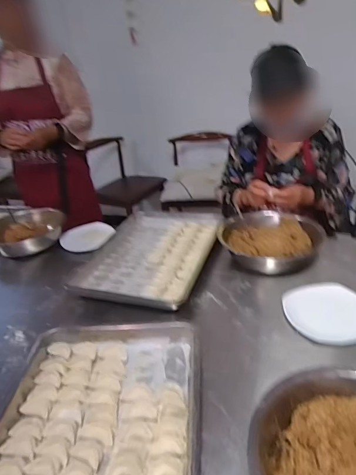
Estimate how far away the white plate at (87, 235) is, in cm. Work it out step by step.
Edges: (60, 246), (115, 230)
Real span ≈ 19.9 cm
Span in the image = √((115 - 60)² + (246 - 230)²) = 57 px
Focal length ≈ 350 px
Distance = focal length · real span / span in the image = 350 · 19.9 / 57 = 122.2 cm
